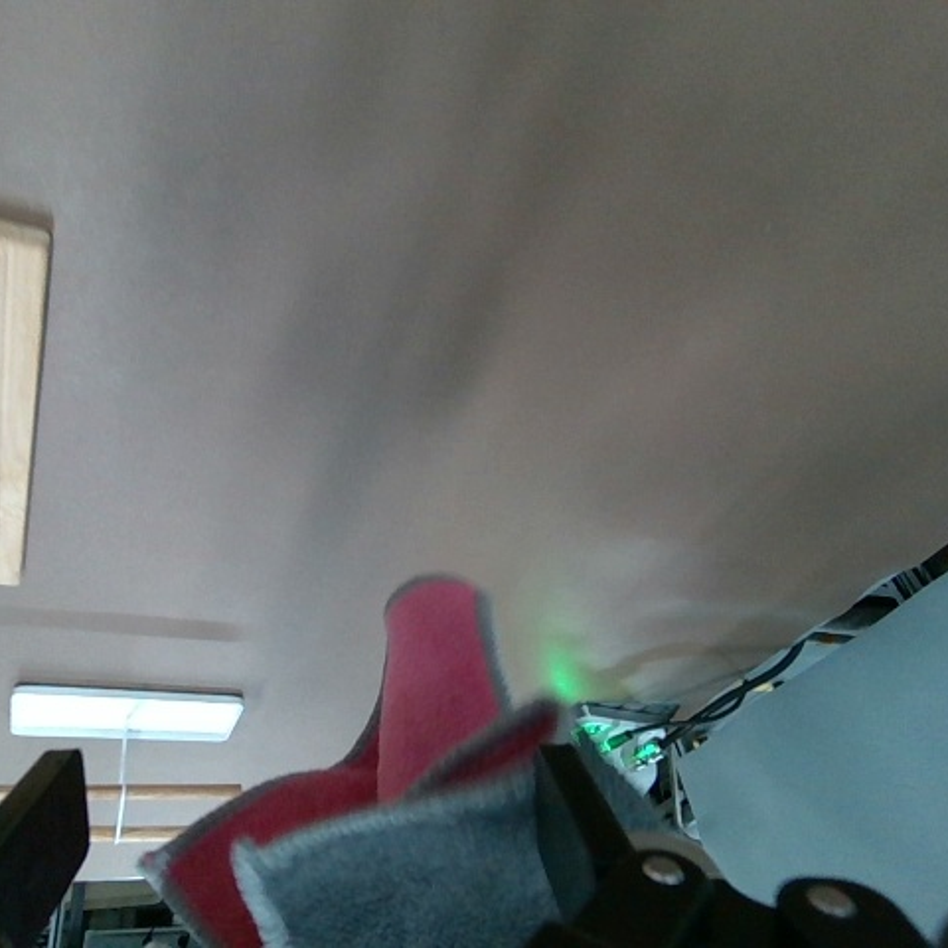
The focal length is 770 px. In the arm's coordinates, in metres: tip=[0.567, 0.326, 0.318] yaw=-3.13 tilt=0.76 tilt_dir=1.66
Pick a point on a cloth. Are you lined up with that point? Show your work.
Cloth: at (399, 830)
Going straight down, the gripper lands at: (281, 101)
Error right in the image: about 0.017 m
Error up in the image: about -0.016 m
Image right, in the arm's axes = (cos(yaw), sin(yaw)) = (cos(-3.13), sin(-3.13)) = (-1.000, -0.012)
Image up, in the arm's axes = (-sin(yaw), cos(yaw)) = (0.012, -1.000)
Move = error right * image right + error up * image up = 0.017 * (-1.000, -0.012) + (-0.016) * (0.012, -1.000) = (-0.017, 0.016) m
Target = tip + move = (0.567, 0.326) + (-0.017, 0.016) = (0.550, 0.342) m
Distance to move = sqrt((-0.017)^2 + 0.016^2) = 0.023 m
Lined up (within 0.02 m)? 0.023 >= 0.02, so no
